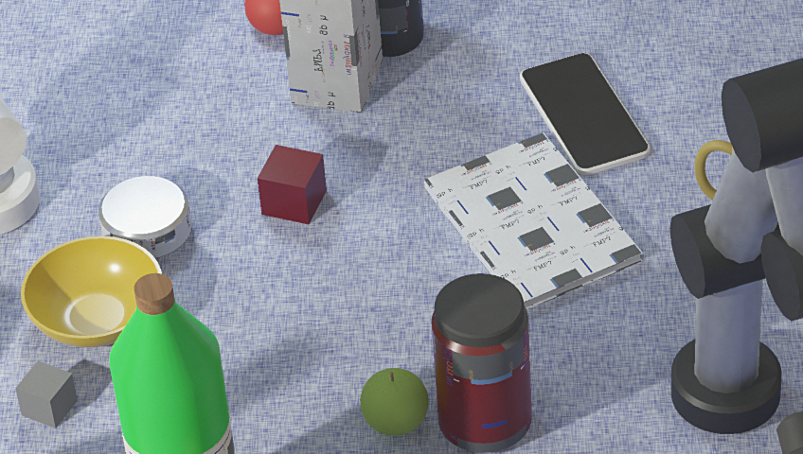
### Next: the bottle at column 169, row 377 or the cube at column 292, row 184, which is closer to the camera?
The bottle.

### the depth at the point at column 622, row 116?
2.79 m.

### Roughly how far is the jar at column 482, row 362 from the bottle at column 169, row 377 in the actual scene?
0.30 m.

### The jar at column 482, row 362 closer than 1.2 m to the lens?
Nope.

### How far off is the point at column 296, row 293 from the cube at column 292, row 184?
0.11 m.

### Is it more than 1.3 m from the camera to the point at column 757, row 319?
Yep.

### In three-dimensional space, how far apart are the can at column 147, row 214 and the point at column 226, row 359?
0.18 m.

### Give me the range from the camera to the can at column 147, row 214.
2.69 m.

